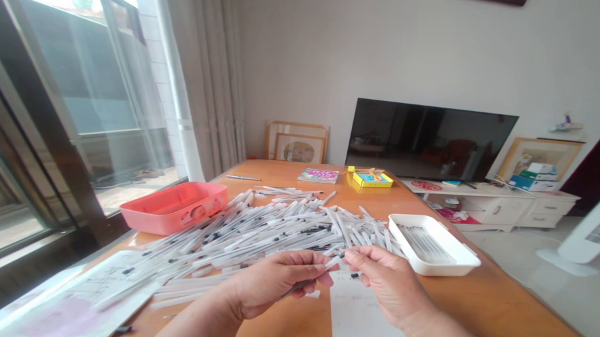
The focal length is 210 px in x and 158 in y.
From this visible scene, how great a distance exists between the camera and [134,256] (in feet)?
1.433

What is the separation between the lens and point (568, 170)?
1859mm

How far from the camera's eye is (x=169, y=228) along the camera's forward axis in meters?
0.495

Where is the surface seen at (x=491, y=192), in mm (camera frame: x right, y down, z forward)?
(1722, 285, 1644)

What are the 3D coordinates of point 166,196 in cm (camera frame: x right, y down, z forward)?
(-35.0, 10.2, 63.1)

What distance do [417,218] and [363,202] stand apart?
21.7 cm

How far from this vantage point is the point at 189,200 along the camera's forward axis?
67.2 cm

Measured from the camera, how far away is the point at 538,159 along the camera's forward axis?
6.420ft

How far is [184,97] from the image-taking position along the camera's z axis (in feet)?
3.572

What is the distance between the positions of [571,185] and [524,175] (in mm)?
700

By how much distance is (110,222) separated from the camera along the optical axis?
998 millimetres

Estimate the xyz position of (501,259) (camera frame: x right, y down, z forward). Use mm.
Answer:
(1658, 991, 1429)

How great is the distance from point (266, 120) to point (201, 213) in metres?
1.447

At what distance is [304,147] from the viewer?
6.091 ft

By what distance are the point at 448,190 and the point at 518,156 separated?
3.644 feet

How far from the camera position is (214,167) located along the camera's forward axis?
1305 mm
